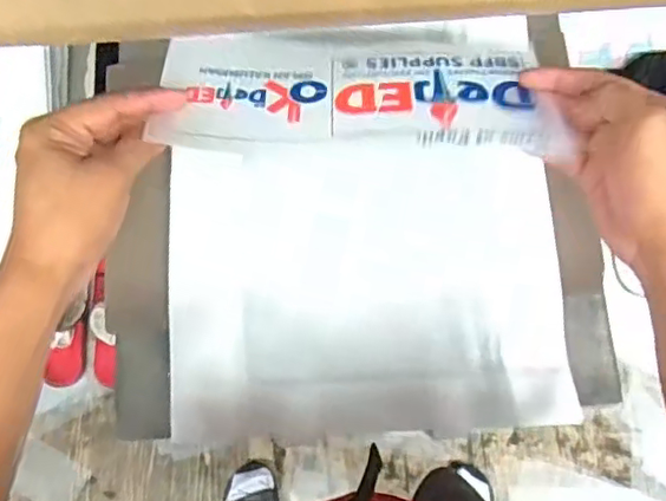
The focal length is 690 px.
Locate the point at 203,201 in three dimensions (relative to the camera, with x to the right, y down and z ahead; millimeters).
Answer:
(-99, -38, 528)

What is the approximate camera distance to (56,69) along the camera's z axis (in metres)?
0.695

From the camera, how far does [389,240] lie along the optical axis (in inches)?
21.12

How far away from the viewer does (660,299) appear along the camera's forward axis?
38.5 cm

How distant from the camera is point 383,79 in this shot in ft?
1.490

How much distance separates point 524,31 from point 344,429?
0.354m

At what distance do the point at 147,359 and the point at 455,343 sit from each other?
0.231 m

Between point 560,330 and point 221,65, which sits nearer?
point 221,65

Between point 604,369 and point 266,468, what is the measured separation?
91.1cm

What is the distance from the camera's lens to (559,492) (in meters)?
1.316

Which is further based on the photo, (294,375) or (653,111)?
(294,375)

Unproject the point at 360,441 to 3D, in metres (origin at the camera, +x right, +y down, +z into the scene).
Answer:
(0.054, 0.368, 1.328)

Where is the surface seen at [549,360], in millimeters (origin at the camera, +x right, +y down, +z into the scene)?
(159, 81, 504)

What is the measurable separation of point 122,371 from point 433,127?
291 mm

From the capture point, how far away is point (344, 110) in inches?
17.12

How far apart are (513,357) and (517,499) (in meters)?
0.922

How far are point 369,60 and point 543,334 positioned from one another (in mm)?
236

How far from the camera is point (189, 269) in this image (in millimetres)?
521

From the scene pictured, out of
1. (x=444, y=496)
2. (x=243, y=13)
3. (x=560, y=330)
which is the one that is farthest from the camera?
(x=444, y=496)

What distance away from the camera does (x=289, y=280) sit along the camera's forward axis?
1.724 feet

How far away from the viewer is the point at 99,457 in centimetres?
134.5

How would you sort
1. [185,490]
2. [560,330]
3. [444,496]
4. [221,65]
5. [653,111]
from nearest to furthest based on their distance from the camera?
[653,111] → [221,65] → [560,330] → [444,496] → [185,490]

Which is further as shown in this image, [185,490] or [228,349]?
[185,490]
